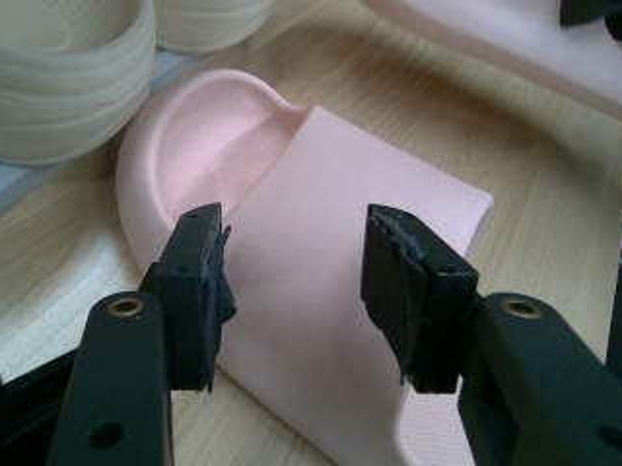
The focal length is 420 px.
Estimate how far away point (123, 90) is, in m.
0.152
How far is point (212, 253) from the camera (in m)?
0.092
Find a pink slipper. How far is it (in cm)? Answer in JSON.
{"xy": [226, 146], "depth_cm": 18.4}
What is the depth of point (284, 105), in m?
0.191
